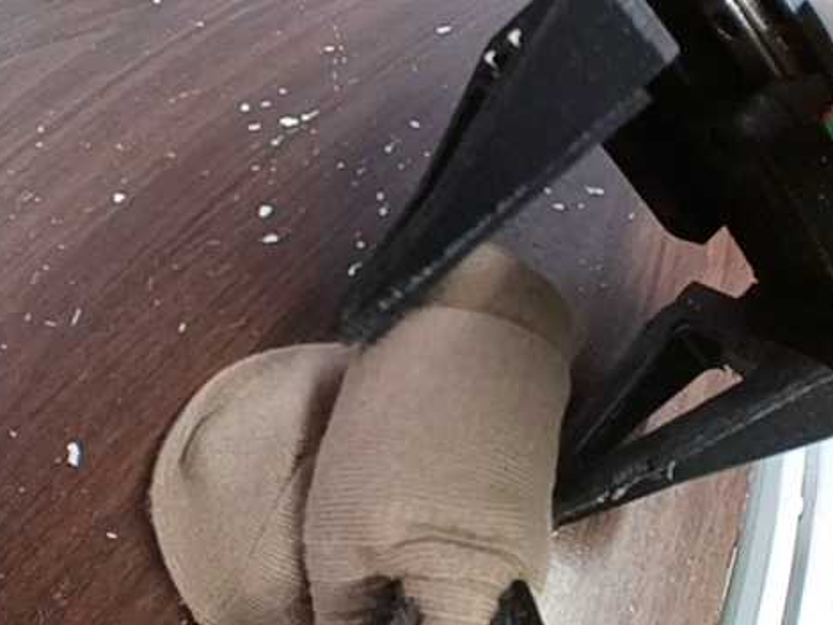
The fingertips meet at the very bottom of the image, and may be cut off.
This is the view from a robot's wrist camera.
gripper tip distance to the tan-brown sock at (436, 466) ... 2.8 cm
